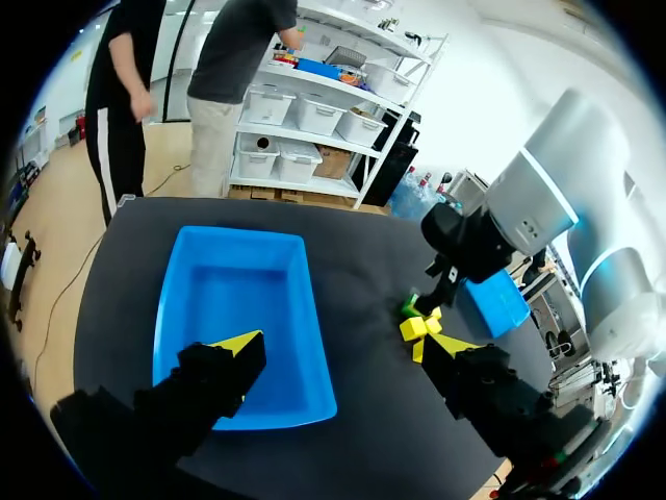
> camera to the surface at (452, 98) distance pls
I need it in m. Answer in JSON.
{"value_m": 1.714}
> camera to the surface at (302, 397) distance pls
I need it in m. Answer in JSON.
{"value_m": 0.219}
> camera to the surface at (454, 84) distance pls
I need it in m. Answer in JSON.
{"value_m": 1.585}
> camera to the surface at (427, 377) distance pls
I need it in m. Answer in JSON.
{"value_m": 0.298}
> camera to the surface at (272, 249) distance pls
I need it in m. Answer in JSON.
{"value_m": 0.291}
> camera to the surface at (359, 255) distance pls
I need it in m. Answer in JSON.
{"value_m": 0.429}
